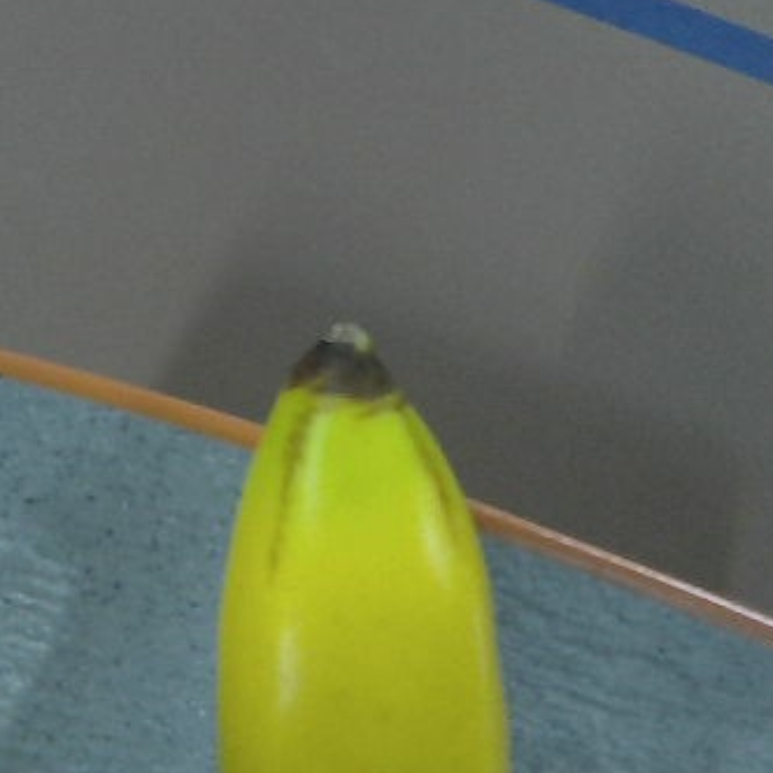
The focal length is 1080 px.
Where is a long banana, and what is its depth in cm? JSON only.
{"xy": [359, 674], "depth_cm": 13.7}
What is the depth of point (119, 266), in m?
0.23
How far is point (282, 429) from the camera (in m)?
0.15
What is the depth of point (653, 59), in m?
0.24
